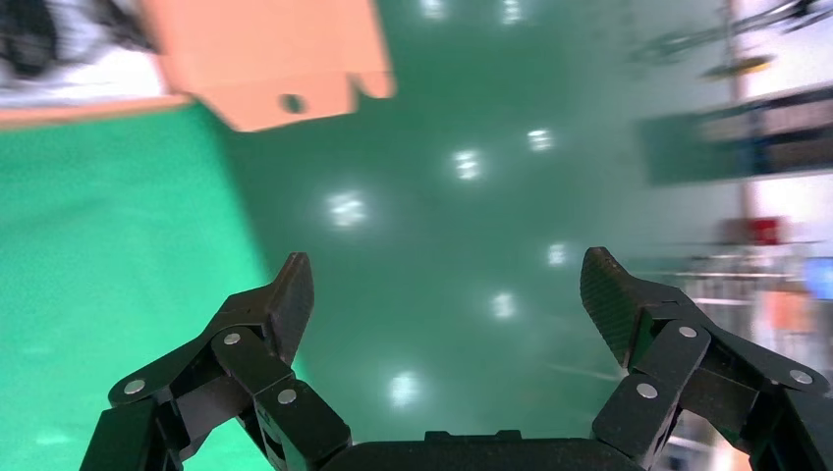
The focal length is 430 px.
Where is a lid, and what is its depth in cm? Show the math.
Position in the image: (266, 59)
Edge pixels: (160, 65), (388, 65)
Size in the image = 388 - 160 = 228 px
Physical size ≈ 24.6 cm
Depth = focal length * physical size / size in the image = 430 * 24.6 / 228 = 46.4 cm
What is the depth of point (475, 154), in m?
0.597
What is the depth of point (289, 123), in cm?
44.4
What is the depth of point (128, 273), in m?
0.350
